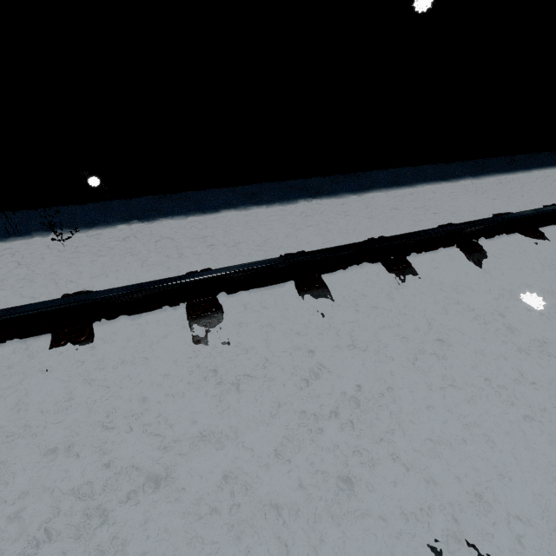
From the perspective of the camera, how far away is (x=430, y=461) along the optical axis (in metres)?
1.45

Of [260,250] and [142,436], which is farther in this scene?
[260,250]

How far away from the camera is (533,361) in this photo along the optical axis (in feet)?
6.21

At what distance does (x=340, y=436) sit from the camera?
150 centimetres

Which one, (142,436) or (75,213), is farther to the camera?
(75,213)

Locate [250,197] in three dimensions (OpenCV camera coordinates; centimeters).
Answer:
(-33, -97, 335)

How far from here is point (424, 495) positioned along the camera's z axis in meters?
1.33

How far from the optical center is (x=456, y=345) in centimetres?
195

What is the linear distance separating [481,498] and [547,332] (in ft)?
4.64

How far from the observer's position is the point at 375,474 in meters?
1.39

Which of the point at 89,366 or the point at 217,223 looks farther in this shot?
the point at 217,223

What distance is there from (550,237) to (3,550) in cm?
459

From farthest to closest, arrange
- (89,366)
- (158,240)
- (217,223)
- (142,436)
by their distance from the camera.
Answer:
(217,223)
(158,240)
(89,366)
(142,436)

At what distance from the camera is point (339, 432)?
1.52m

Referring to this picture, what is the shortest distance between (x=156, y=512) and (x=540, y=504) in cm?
182

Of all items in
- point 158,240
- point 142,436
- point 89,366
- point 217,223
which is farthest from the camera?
point 217,223

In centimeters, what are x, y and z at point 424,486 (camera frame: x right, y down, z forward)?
(72, 102, 136)

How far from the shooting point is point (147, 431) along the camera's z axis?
4.84 feet

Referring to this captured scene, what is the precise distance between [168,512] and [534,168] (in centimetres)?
623

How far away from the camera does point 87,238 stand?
2566 millimetres

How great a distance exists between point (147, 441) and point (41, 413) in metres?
0.62

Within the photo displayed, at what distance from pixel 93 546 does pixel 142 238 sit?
2.12 m

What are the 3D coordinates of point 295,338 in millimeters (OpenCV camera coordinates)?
(122, 414, 1908)
